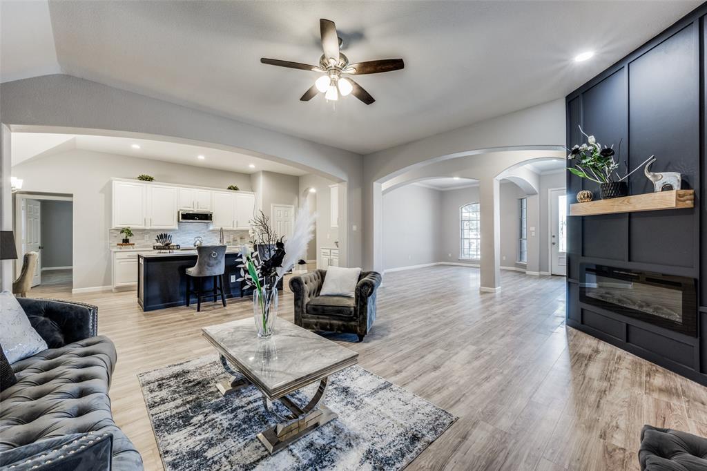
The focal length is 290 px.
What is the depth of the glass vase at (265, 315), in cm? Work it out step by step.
Opposite edges: (264, 286), (264, 337)
Physical size ≈ 38.0 cm
Size in pixels = 337 − 286 = 51 px
Distance = focal length × physical size / size in pixels = 290 × 38.0 / 51 = 216.1 cm
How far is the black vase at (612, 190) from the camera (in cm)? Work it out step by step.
Opposite edges: (600, 191), (628, 187)
Physical size ≈ 30.2 cm
Size in pixels = √((628 − 600)² + (191 − 187)²) = 28 px
Distance = focal length × physical size / size in pixels = 290 × 30.2 / 28 = 312.8 cm
